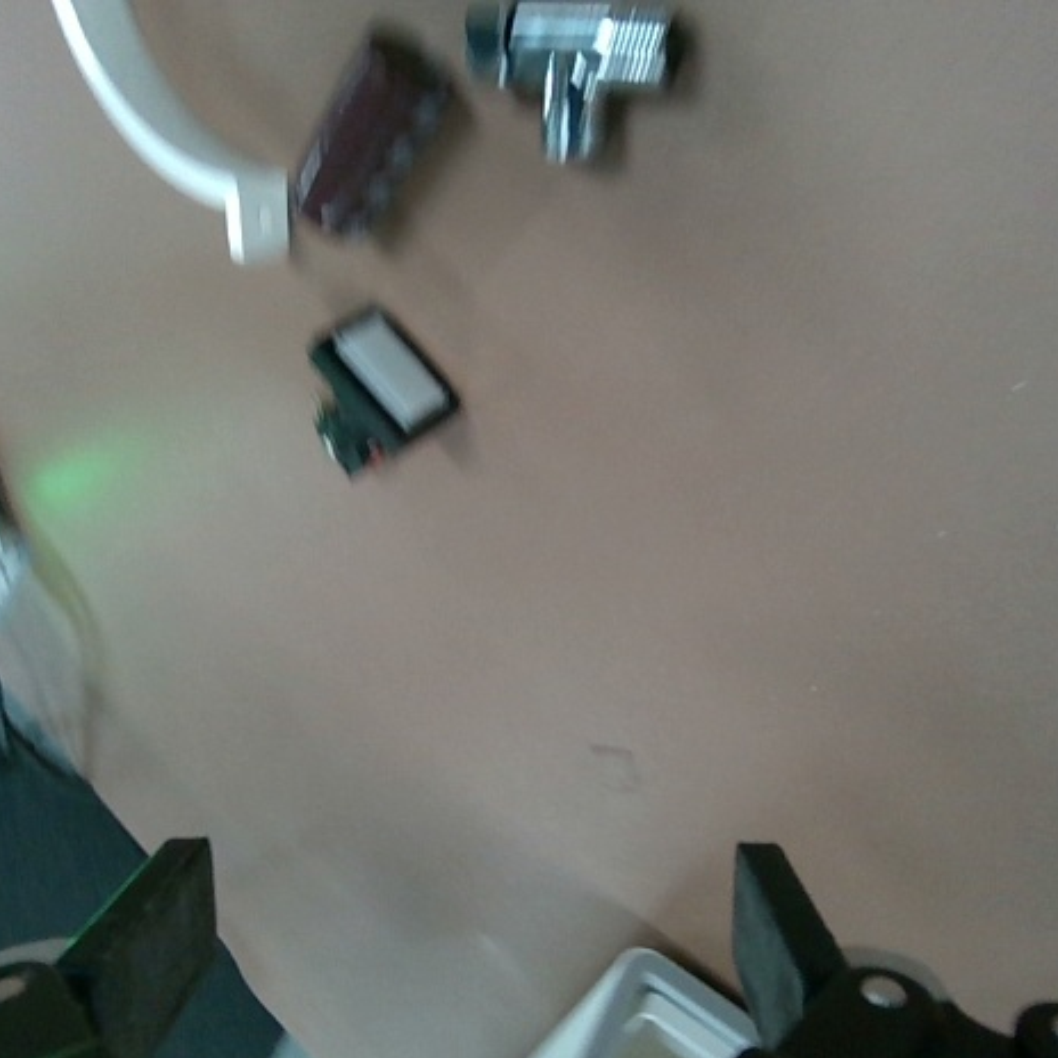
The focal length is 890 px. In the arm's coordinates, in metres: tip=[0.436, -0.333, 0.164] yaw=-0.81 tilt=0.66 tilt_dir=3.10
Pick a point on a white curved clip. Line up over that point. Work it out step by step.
White curved clip: pixel (144, 108)
Going straight down, the gripper lands at: (745, 514)
Offset right in the picture: about -0.231 m
Offset up in the picture: about 0.119 m
Picture right, in the arm's axes = (cos(yaw), sin(yaw)) = (cos(-0.81), sin(-0.81)) = (0.689, -0.724)
Picture up, in the arm's axes = (-sin(yaw), cos(yaw)) = (0.724, 0.689)
Move = offset right * picture right + offset up * picture up = -0.231 * (0.689, -0.724) + 0.119 * (0.724, 0.689) = (-0.073, 0.249) m
New position = tip + move = (0.436, -0.333) + (-0.073, 0.249) = (0.363, -0.084) m
Length of the move = sqrt((-0.073)^2 + 0.249^2) = 0.259 m
Lined up before moving (within 0.02 m)? 0.259 >= 0.02, so no
